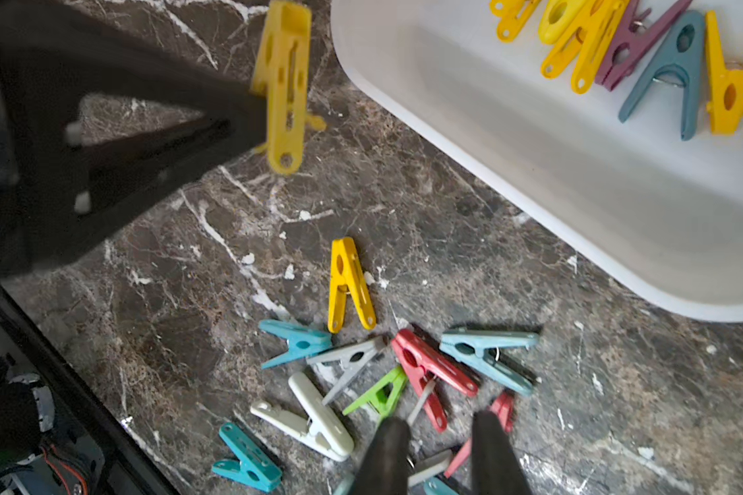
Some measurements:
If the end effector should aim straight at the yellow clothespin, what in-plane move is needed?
left: 5.7 cm / up: 4.6 cm

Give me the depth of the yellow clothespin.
15.8 cm

